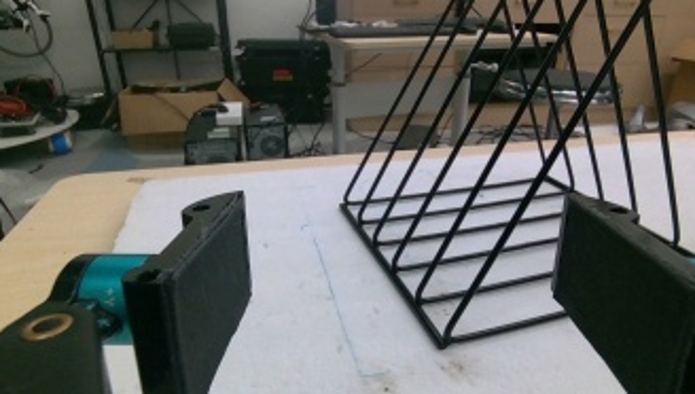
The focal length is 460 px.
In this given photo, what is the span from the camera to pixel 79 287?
0.076m

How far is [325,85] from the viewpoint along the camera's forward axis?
2.830 metres

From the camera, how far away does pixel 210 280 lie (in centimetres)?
8.2

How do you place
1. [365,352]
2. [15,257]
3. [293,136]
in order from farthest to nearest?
[293,136], [15,257], [365,352]

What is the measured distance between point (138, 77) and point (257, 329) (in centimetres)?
323.3

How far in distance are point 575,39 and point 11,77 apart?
11.311 feet

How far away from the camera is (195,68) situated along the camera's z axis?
307.9cm

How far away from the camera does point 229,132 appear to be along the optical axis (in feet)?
5.074

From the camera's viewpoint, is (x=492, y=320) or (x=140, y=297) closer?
(x=140, y=297)

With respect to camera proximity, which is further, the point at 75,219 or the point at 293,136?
the point at 293,136

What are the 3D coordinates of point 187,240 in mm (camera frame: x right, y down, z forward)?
(-27, 7, 79)

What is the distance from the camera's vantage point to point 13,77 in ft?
9.409

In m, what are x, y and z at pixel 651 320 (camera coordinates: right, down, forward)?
(0.049, 0.020, 0.073)

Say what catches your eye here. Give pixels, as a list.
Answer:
- rack (532, 159)

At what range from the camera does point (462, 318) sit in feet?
0.781

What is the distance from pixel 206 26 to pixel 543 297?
9.778 feet

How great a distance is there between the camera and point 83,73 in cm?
295.7

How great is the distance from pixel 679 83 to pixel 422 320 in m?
3.228
